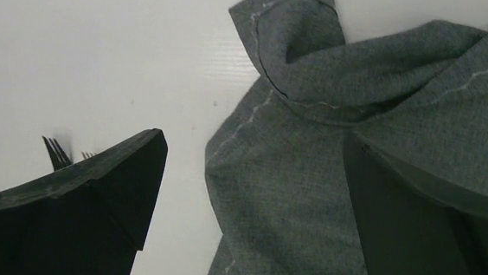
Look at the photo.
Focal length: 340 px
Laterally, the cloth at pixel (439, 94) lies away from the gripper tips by 13.6 centimeters right.
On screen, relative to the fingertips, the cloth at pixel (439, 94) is higher.
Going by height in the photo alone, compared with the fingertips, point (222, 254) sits lower.
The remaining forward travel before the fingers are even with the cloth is 8.3 centimeters.
